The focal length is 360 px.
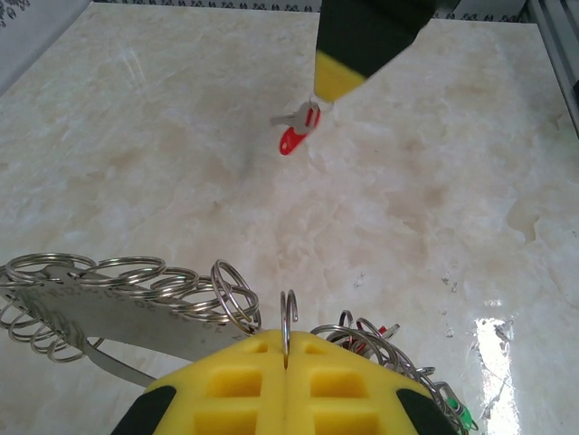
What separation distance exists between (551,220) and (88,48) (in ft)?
2.065

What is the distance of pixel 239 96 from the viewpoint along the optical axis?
44.4 cm

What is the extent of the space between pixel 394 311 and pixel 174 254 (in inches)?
7.74

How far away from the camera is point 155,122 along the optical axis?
424 mm

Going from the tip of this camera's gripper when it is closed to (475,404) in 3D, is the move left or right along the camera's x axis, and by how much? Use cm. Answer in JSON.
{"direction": "right", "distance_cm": 13.2}

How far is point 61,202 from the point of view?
36.3 cm

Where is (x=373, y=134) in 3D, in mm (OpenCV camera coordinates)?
(100, -95, 394)

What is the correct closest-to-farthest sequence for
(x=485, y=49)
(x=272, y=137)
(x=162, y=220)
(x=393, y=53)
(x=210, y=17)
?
(x=393, y=53) → (x=162, y=220) → (x=272, y=137) → (x=485, y=49) → (x=210, y=17)

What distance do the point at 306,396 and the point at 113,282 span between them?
72 mm

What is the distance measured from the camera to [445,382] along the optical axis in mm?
252

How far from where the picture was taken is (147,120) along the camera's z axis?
0.428 meters

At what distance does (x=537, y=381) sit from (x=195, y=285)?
0.268 meters

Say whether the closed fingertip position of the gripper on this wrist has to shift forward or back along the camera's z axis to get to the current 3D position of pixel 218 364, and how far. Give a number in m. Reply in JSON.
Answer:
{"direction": "back", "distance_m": 0.021}

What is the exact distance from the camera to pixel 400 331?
0.899 feet

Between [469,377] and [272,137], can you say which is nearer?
[469,377]

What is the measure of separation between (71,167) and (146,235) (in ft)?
0.458

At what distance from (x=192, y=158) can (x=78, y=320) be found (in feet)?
0.954

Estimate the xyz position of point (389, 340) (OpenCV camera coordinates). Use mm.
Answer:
(81, 91, 270)

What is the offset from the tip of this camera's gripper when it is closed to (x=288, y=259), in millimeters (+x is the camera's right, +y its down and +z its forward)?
(3, 0, 220)

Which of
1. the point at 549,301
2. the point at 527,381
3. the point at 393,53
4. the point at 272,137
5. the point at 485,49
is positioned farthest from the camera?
the point at 485,49

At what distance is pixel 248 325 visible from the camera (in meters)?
0.104

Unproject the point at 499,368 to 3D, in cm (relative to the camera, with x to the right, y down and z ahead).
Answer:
(15.7, 10.7, 25.5)

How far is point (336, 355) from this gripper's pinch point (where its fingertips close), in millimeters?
20

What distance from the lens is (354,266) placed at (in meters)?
0.307

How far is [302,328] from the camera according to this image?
279 millimetres

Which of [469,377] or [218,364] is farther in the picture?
[469,377]
